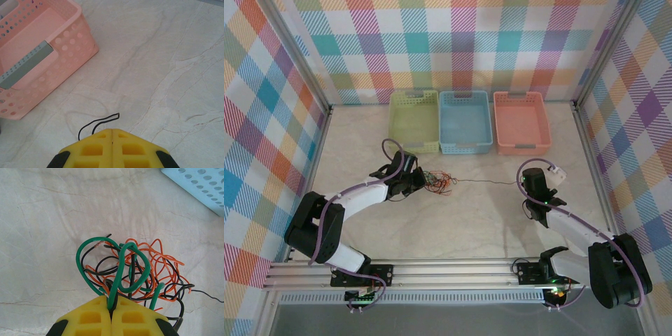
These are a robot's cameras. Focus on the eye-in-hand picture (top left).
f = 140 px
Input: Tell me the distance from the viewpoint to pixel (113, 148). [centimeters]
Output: 6.5 cm
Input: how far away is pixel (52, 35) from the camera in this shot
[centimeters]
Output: 17.3 cm
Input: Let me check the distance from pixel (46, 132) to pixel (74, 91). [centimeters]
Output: 7.6 cm
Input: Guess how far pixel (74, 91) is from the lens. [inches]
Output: 9.0 in
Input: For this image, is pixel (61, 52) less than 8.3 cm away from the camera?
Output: no
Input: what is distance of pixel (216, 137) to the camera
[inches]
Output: 5.5 in
